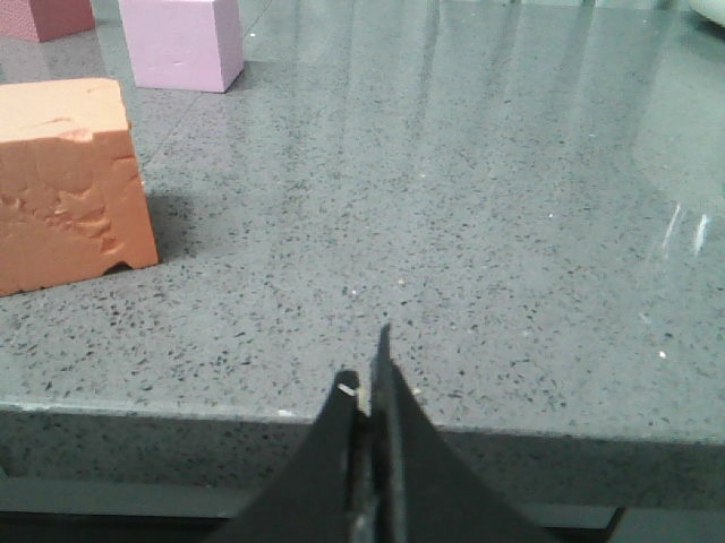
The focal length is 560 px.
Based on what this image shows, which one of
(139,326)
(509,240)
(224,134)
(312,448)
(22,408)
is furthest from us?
(224,134)

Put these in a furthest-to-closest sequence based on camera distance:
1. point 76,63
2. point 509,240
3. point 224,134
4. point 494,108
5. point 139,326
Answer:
point 76,63 > point 494,108 > point 224,134 > point 509,240 > point 139,326

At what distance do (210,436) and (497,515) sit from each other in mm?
126

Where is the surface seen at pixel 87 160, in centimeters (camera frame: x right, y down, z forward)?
(-9.4, -3.4, 19.5)

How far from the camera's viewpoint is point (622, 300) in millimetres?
222

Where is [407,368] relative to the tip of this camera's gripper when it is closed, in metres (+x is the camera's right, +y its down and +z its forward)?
(0.013, 0.005, 0.072)

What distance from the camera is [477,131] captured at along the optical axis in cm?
35.6

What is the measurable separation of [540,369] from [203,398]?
0.366 feet

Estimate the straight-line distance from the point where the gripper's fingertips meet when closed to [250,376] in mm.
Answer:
77

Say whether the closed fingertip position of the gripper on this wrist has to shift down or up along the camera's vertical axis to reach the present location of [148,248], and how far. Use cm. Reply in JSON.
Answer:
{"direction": "up", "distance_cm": 3.6}

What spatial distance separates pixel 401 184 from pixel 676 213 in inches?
5.42

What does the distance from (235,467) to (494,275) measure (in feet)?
0.411

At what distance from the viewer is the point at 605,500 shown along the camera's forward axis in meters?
0.178

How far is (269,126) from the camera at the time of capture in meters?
0.352

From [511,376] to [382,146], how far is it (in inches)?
7.25

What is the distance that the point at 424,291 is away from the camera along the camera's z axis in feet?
0.729

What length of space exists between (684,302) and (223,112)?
0.284 metres

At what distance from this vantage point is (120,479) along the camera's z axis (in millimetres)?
180

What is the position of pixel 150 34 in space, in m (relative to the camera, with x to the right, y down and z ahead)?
(-0.139, -0.149, 0.373)

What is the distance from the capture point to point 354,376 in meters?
0.110

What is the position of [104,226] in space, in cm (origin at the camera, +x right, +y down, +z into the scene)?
(-9.5, -1.2, 21.0)

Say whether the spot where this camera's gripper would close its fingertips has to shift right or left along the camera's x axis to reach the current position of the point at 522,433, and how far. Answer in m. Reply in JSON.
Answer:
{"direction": "right", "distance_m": 0.046}

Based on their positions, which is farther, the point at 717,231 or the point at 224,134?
the point at 224,134

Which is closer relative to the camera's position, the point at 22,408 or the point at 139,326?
the point at 22,408

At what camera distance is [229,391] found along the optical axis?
6.97 inches

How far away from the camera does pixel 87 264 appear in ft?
0.709
